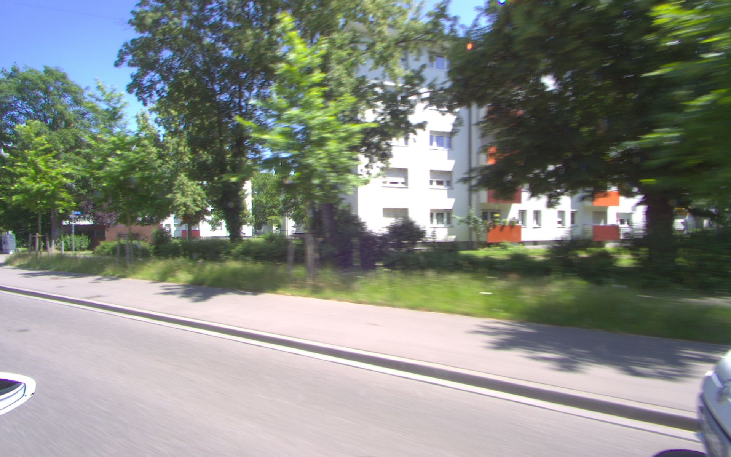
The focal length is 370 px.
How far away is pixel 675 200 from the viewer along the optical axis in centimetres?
1109

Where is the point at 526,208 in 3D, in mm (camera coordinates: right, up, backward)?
(12157, 1994, -28262)

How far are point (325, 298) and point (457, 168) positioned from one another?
21.2 meters

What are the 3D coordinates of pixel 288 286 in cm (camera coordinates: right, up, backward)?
(-186, -119, -897)

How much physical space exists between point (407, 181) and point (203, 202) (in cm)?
1367

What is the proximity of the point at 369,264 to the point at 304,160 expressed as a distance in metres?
4.99

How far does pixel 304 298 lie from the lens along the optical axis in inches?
318

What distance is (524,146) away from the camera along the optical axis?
33.6 feet

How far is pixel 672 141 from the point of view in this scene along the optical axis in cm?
560

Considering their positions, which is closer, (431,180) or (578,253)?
(578,253)

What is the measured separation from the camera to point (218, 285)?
9.78m

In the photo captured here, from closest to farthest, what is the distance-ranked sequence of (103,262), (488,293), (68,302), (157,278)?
1. (488,293)
2. (68,302)
3. (157,278)
4. (103,262)

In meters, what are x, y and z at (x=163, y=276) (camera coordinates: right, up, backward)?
(-6.04, -1.18, -11.14)

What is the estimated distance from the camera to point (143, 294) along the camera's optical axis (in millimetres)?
8732

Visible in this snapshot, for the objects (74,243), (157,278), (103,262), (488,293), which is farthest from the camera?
(74,243)

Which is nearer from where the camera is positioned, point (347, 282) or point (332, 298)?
point (332, 298)

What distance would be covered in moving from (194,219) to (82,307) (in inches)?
721

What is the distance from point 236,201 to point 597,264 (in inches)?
547

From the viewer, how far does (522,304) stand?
20.6 ft

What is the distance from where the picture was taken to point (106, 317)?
22.9ft

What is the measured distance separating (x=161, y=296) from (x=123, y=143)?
7.48 metres

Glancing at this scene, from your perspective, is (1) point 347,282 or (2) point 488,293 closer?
(2) point 488,293

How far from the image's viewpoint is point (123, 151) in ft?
41.2
